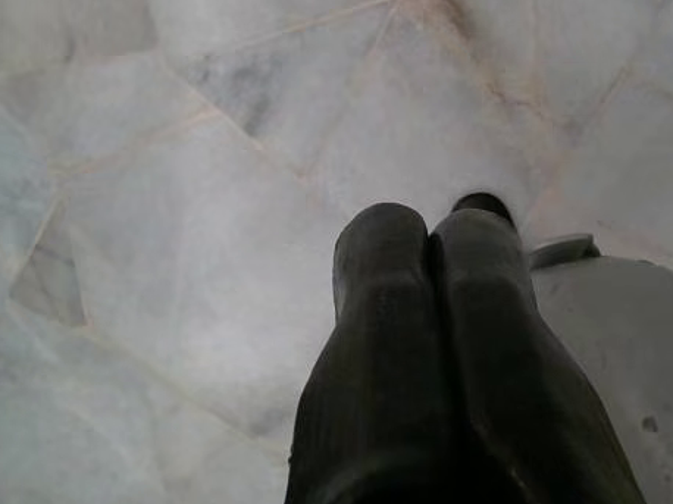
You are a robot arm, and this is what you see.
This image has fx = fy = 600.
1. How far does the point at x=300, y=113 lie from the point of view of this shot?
25.2 inches.
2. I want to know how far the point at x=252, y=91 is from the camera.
25.4 inches.
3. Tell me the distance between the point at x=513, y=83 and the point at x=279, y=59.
9.7 inches.
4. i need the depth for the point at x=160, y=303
27.5 inches.
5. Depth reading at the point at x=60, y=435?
29.4 inches.
